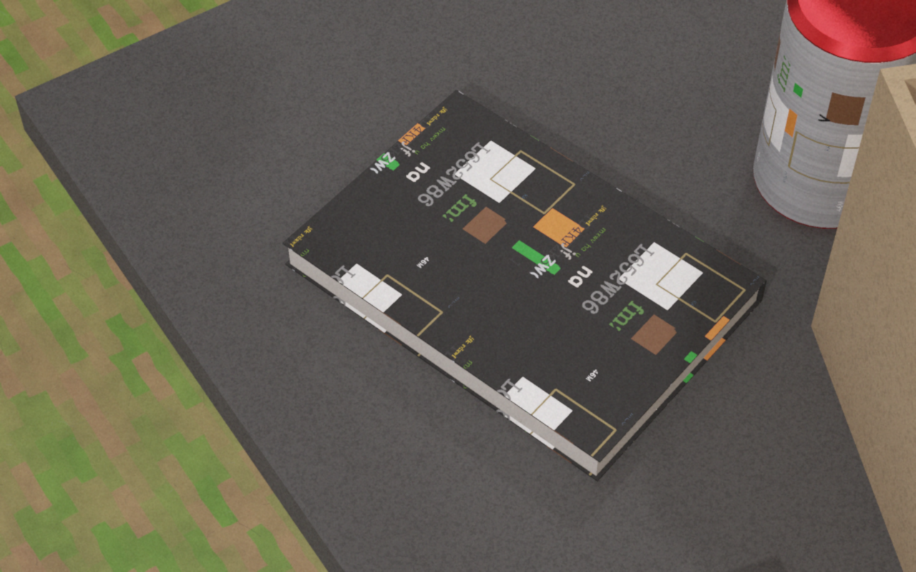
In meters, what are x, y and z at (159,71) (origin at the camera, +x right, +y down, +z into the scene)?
(-0.152, -0.110, 0.928)

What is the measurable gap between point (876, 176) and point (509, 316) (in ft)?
0.59

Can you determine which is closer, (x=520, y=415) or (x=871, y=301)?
(x=871, y=301)

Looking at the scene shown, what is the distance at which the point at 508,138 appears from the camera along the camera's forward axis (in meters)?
0.88

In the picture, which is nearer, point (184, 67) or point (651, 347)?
point (651, 347)

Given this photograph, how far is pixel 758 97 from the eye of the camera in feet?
3.01

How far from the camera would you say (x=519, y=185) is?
861 millimetres

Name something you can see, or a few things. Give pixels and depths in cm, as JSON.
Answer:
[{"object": "book", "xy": [526, 280], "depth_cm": 82.7}]

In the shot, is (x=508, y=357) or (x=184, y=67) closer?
(x=508, y=357)

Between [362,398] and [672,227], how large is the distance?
166 millimetres

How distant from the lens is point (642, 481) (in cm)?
78.4

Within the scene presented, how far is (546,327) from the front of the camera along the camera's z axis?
81.2 cm

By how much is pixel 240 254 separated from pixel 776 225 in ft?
0.84

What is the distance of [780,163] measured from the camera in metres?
0.84

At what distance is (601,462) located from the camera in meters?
0.78

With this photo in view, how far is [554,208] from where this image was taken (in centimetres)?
85.3

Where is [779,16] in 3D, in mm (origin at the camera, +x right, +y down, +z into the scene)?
(168, -141, 952)

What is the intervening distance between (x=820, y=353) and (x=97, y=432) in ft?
3.83
